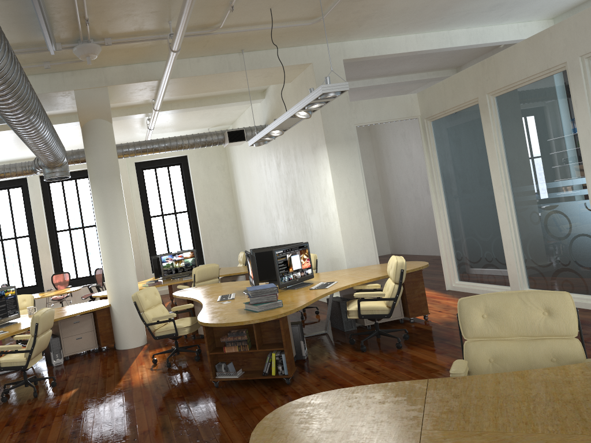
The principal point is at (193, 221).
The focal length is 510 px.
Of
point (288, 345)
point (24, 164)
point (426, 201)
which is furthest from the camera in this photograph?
point (426, 201)

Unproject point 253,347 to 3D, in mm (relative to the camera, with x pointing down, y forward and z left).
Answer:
(1331, 5401, -631)

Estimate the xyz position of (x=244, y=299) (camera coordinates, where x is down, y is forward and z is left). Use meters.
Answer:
(0.98, 6.41, -0.64)

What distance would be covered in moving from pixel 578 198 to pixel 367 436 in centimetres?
576

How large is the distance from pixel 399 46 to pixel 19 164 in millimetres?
7863

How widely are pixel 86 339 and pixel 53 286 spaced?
21.7 ft

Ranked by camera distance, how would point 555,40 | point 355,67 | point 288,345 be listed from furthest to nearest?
1. point 355,67
2. point 555,40
3. point 288,345

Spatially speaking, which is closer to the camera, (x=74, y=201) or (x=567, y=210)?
(x=567, y=210)

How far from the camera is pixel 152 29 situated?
683 centimetres

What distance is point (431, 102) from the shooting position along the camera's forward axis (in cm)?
843

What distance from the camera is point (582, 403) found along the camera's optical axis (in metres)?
2.10

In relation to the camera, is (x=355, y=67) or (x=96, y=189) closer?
(x=96, y=189)

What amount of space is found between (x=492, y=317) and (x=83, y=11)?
5215 millimetres

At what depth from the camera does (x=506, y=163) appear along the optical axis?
7164 mm

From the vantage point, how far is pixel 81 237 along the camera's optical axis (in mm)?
21257

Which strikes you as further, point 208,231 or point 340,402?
point 208,231

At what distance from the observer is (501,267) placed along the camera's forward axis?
7571 millimetres

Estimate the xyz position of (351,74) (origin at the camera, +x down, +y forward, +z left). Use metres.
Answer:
(-3.12, 10.84, -3.36)

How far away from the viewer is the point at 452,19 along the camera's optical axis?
8379 mm

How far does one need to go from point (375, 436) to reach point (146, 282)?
8354 millimetres

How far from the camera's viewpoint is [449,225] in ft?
28.2

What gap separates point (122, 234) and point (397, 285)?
427cm

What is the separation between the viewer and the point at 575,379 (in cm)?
235
